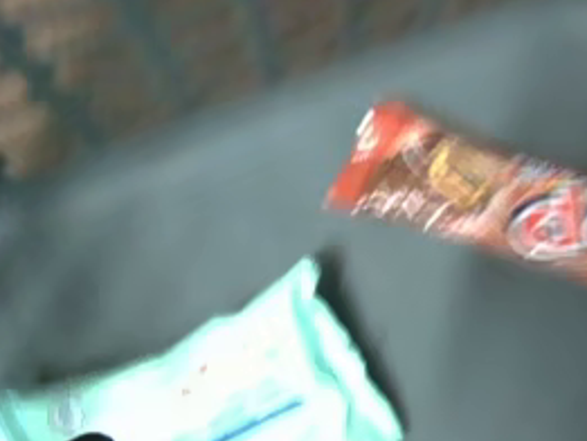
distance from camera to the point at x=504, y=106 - 32.3 centimeters
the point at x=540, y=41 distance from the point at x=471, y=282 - 12.0 centimeters
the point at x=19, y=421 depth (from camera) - 29.1 centimeters
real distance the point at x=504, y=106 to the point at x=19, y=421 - 23.1 centimeters
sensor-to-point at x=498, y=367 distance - 30.1 centimeters
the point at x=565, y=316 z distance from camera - 30.2 centimeters
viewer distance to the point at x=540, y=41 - 32.8 centimeters
